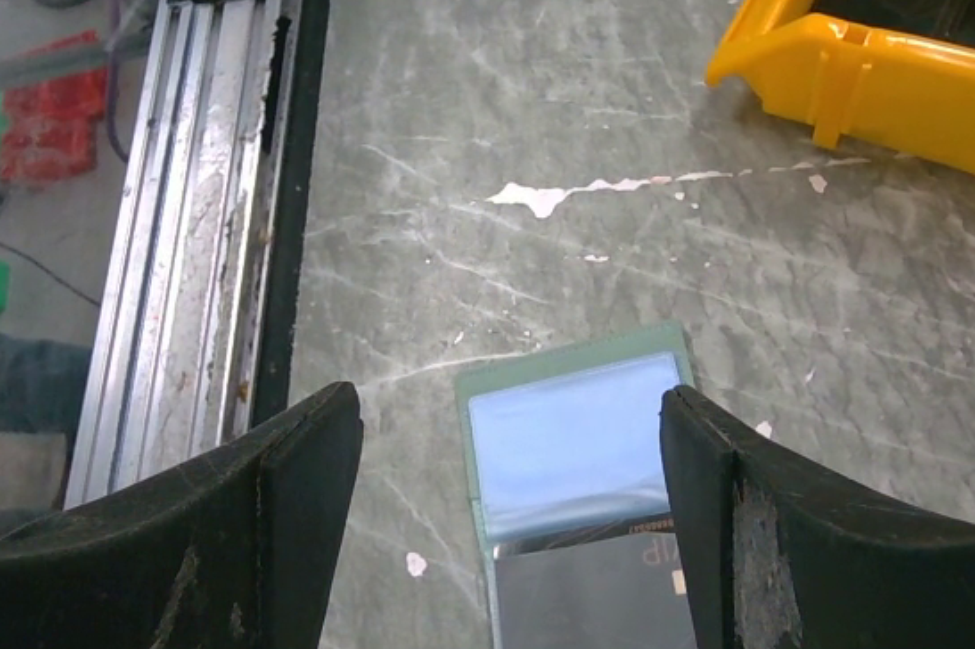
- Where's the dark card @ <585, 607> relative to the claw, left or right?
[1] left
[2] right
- [2] right
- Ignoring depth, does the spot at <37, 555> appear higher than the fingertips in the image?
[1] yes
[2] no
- [2] no
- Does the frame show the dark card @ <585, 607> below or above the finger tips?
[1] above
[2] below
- [2] below
